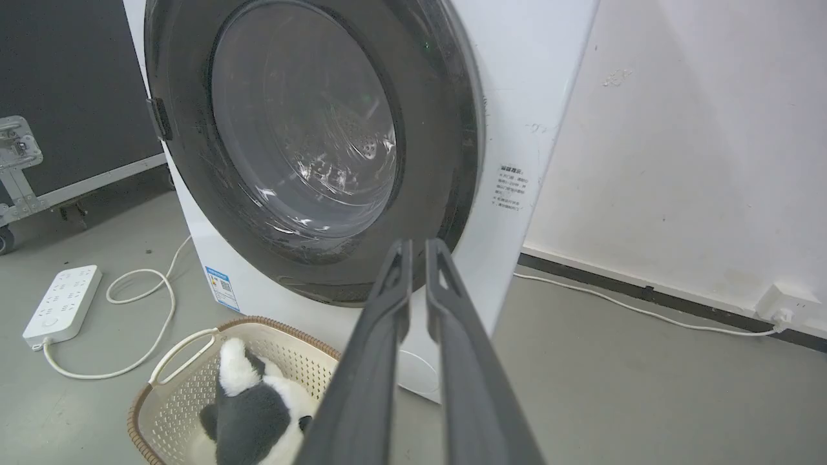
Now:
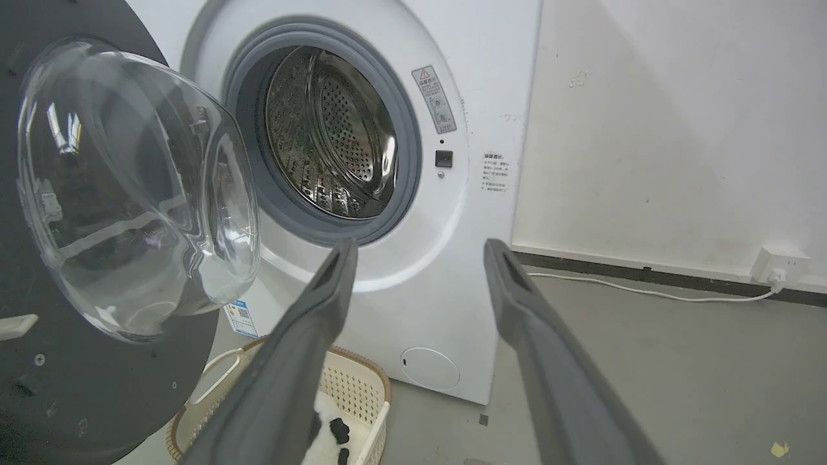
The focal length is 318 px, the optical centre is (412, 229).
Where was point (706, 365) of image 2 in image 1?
[693, 398]
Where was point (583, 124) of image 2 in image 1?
[612, 128]
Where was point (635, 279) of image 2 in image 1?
[635, 297]
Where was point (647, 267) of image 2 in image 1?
[650, 286]
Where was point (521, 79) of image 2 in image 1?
[560, 85]
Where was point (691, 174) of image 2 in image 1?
[716, 199]
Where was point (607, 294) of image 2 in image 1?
[604, 309]
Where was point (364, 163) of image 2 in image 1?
[368, 139]
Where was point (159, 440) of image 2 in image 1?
[128, 407]
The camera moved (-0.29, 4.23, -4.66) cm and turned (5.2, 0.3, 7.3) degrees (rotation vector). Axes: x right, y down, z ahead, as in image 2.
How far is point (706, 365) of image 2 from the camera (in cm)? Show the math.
Same point in image 1: (693, 398)
Lens distortion: too large to triangulate
Depth by eye ≈ 66.5 cm
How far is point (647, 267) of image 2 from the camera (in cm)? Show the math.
Same point in image 1: (650, 286)
Lens distortion: small
Without the rotation = (650, 286) rotated by (-5.2, -0.3, -7.3) degrees = (658, 285)
Parallax in y = 285 - 267 = 18 px
Pixels from centre = 285 - 229 = 56 px
Depth = (focal length × move down - pixels from centre × move ahead) / parallax = (318 × 4.23 - 56 × (-4.66)) / 18 = (1345.14 - (-260.96)) / 18 = 1606.1 / 18 = 89.2 cm
